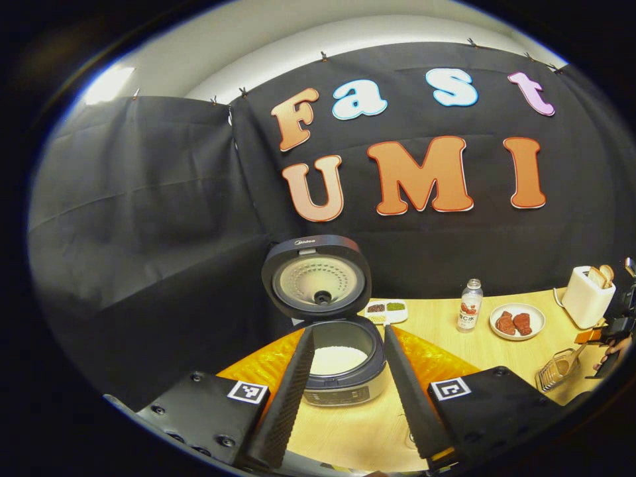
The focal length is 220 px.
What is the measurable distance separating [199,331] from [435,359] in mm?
947

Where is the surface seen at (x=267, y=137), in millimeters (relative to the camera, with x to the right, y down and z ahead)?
(-281, -611, 996)

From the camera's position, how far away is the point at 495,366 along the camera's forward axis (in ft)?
0.927

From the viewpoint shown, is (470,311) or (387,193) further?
(387,193)

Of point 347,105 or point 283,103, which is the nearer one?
point 347,105

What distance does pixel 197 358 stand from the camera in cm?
67.6

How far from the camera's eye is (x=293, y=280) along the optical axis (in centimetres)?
46.7

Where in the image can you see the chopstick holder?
(555, 371)

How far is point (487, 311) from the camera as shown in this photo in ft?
1.680

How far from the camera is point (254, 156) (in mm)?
1071

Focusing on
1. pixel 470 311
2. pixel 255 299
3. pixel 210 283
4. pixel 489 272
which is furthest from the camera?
pixel 255 299

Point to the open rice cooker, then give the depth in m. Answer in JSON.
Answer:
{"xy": [341, 361], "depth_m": 0.439}

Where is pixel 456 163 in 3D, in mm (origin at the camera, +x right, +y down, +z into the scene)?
(452, -287, 551)

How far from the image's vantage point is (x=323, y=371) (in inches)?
16.31

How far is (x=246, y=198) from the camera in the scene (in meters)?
1.120

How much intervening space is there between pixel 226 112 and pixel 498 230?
1599 millimetres

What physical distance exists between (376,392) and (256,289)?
0.887m

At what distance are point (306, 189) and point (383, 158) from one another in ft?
1.282

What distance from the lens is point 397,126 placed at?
623 mm
